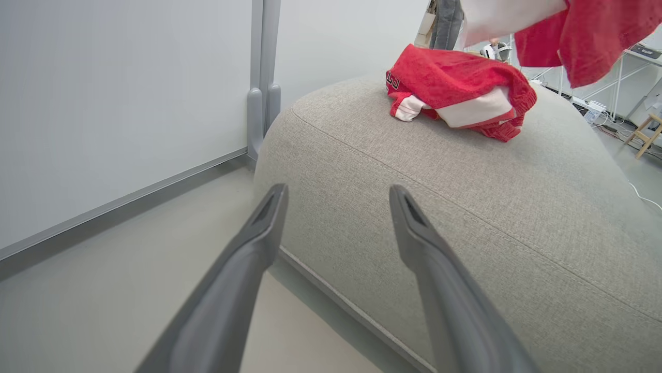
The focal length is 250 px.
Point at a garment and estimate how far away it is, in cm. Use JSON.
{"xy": [454, 86], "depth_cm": 28.3}
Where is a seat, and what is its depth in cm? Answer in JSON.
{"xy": [465, 197], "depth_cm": 26.0}
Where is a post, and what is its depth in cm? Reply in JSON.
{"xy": [263, 78], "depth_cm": 61.4}
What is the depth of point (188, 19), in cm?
41.0
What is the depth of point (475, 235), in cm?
24.6
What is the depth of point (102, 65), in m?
0.35
